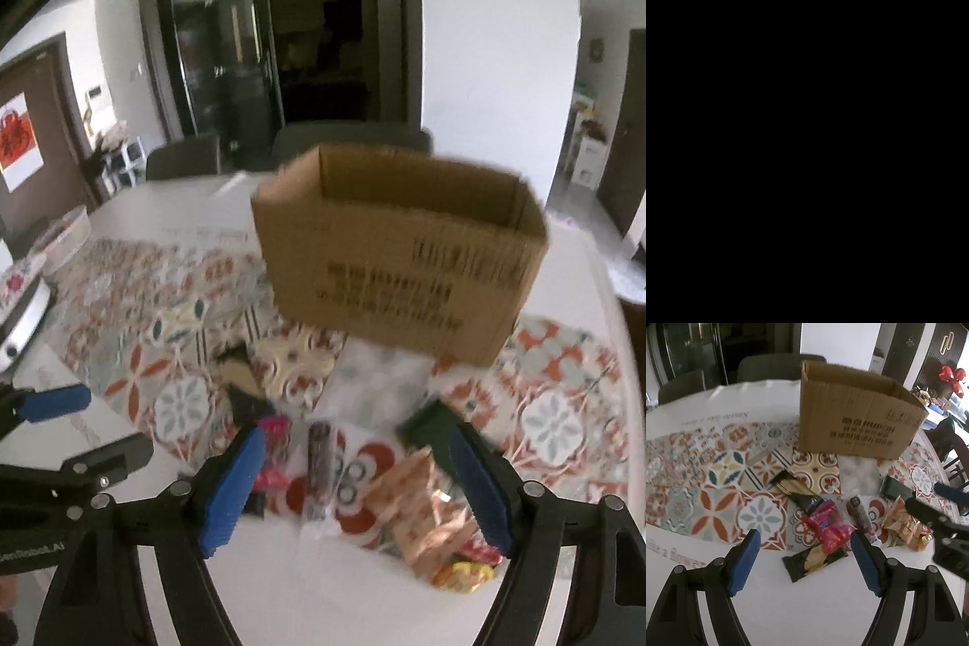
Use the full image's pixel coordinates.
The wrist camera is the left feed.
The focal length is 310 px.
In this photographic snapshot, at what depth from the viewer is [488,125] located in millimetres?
901

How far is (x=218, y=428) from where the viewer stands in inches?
10.63

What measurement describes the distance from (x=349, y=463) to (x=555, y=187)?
10.716 feet

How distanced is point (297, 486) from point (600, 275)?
0.518m

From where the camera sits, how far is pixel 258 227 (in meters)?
0.250

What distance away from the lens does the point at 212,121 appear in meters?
1.506

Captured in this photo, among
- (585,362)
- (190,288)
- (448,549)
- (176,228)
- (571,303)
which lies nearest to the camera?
(448,549)

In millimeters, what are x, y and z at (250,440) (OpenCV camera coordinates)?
(-28, 43, 106)

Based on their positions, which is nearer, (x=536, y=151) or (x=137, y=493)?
(x=137, y=493)

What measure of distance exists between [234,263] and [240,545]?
1.197ft

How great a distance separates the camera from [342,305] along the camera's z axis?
28.3 cm

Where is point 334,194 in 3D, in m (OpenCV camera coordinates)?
(0.011, -0.156, 0.353)

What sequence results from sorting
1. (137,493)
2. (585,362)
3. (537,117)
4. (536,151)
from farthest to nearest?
(536,151) → (537,117) → (585,362) → (137,493)

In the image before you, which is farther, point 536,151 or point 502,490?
point 536,151

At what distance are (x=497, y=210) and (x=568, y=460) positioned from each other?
267 mm

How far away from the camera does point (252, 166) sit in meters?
1.660

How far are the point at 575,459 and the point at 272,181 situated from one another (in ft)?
1.243

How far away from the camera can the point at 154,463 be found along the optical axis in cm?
25.1

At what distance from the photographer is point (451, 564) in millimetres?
151

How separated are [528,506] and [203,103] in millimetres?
2110

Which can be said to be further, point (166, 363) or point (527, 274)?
point (166, 363)

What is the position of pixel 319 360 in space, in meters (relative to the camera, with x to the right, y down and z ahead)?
(-0.003, 0.037, 0.305)

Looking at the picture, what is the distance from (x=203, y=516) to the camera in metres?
0.066
